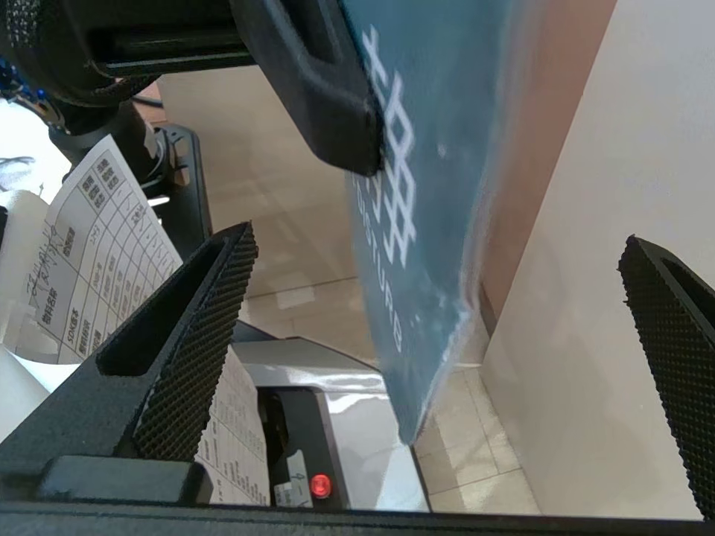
Operator: I need to know which of pixel 666,297 and pixel 289,292 is farther from the camera.
Robot: pixel 289,292
Operator: Checking: how far is pixel 470,457 from my camera right now? In cm, please.
Robot: 77.2 cm
Operator: Compared with pixel 696,190, is pixel 247,458 closer to the camera? Answer yes or no.
Robot: no
Operator: Next, the distance between pixel 289,292 and pixel 666,297. In cm, please.
Robot: 92.9 cm
